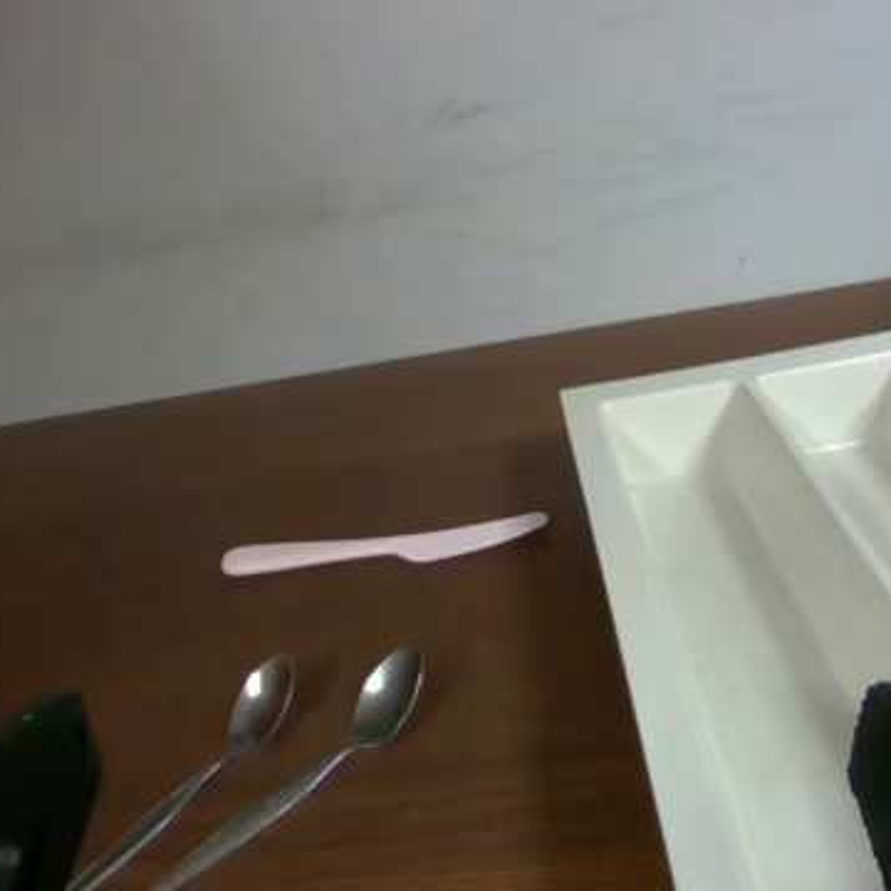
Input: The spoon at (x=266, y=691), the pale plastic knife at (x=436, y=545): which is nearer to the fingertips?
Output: spoon
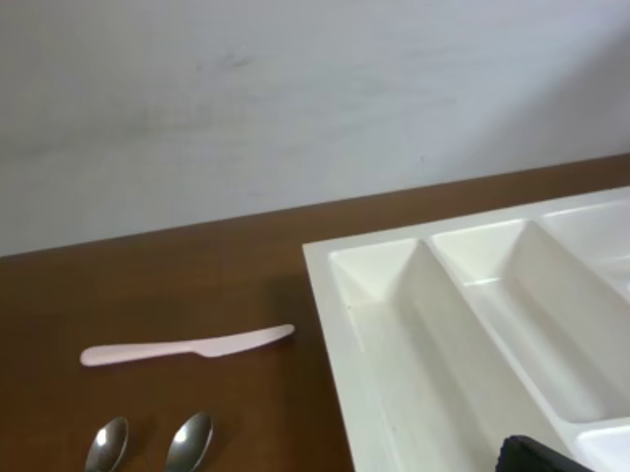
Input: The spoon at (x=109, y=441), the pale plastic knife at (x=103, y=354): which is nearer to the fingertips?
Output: spoon
